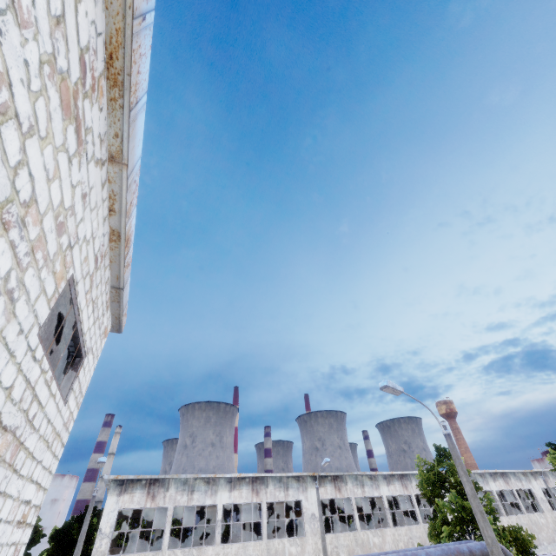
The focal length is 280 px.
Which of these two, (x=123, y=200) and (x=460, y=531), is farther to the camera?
(x=460, y=531)

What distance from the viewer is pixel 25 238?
107 inches

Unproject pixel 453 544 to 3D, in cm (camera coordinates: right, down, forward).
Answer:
(757, 1146, 1196)

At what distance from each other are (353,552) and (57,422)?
32.7 meters

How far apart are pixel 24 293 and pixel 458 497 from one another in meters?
19.5

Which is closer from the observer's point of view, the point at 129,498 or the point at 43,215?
the point at 43,215

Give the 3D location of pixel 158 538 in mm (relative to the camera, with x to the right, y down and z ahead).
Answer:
(-10145, 22097, 23609)

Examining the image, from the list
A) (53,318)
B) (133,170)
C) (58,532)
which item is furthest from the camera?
(58,532)

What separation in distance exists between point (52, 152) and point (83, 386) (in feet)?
18.8

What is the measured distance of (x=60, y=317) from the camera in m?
7.19

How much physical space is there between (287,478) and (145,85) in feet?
107

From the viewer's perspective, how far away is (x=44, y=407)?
169 inches

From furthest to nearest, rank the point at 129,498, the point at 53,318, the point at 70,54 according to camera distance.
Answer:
the point at 129,498 > the point at 53,318 > the point at 70,54

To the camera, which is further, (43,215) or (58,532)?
(58,532)

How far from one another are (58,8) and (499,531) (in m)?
22.3

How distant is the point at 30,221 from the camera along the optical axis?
8.95 feet

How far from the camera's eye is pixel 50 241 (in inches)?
127

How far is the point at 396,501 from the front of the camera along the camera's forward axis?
159 feet

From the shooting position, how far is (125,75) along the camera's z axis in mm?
3650

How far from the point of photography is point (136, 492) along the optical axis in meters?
22.5

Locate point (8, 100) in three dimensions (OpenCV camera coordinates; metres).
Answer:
(-2.00, -1.32, 2.06)

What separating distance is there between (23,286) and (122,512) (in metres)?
42.9

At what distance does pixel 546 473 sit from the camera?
4156 centimetres
